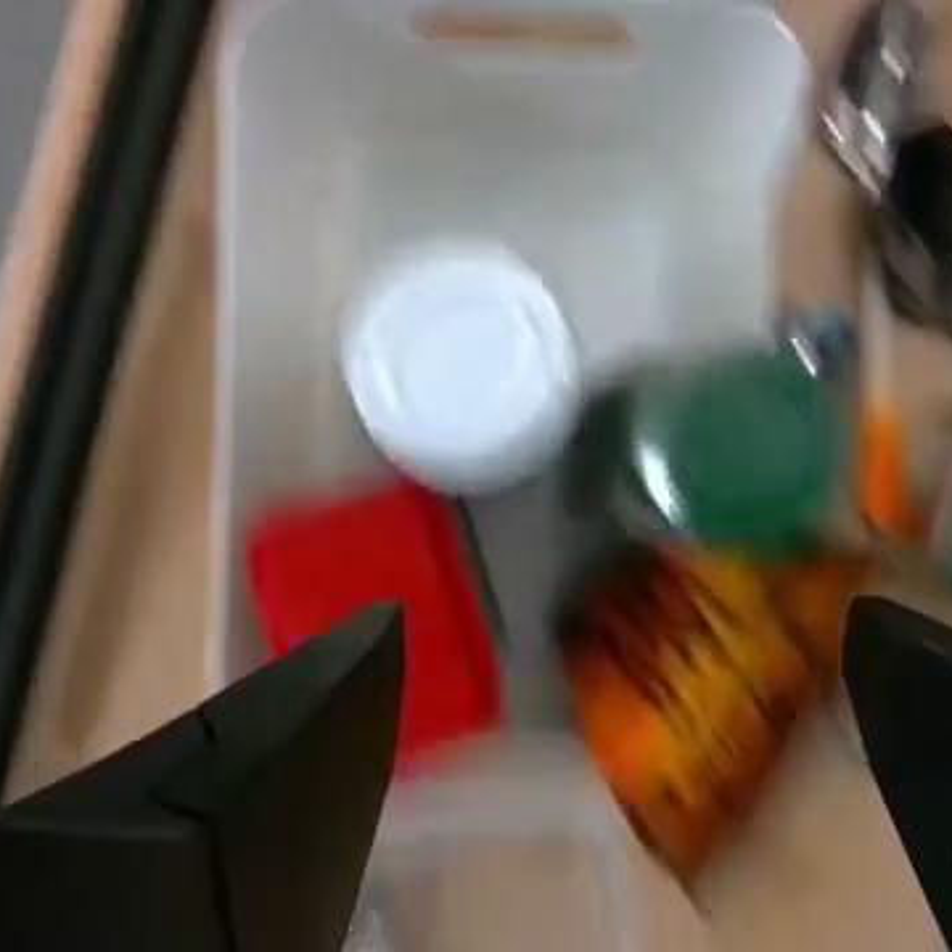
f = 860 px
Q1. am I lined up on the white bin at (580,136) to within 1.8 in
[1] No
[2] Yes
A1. 1

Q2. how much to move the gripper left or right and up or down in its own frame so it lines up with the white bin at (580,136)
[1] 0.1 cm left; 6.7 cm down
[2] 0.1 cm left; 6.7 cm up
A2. 2

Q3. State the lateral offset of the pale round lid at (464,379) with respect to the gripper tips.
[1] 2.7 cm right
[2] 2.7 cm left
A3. 2

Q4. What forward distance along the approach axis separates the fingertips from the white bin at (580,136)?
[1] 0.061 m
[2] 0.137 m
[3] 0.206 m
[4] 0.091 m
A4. 3

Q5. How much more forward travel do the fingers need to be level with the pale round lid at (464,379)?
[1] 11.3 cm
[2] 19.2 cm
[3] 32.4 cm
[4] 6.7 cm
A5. 4

